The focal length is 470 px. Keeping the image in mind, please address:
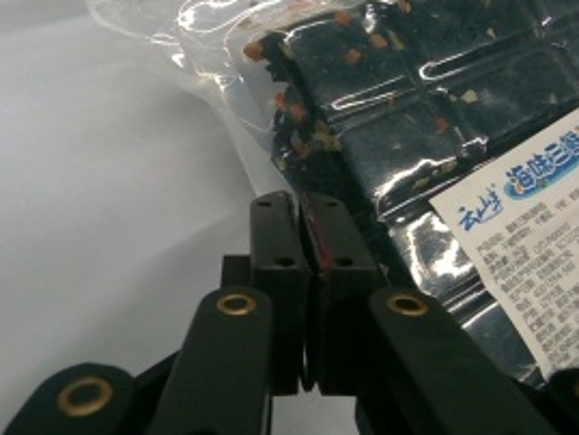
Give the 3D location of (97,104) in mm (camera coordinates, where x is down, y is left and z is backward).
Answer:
(-33, 56, -131)

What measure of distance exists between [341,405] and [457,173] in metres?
0.063

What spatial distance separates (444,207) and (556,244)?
3.5 cm

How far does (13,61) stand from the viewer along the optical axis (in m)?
0.127

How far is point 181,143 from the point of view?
0.443 ft

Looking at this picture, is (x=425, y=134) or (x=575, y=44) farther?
(x=575, y=44)

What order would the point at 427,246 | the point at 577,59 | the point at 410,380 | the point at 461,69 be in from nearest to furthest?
the point at 410,380
the point at 427,246
the point at 461,69
the point at 577,59

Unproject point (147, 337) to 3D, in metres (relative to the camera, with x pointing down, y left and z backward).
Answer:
(0.028, 0.033, -0.106)

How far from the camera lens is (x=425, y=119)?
12.1cm

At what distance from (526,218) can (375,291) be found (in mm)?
74

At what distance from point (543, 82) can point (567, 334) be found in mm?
78

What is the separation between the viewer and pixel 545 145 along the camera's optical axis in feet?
0.464

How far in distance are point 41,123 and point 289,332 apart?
9.3 cm

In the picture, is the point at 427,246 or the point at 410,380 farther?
the point at 427,246

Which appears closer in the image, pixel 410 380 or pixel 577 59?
pixel 410 380

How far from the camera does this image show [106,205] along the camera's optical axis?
11.7cm

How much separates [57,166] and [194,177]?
0.120ft

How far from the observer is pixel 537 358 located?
109mm

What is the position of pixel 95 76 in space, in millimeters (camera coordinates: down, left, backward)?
(-43, 58, -135)

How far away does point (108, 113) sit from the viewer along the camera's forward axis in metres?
0.131

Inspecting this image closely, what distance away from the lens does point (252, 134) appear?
0.134 m

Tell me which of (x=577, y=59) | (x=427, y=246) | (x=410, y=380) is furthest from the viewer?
(x=577, y=59)

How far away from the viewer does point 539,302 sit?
114mm
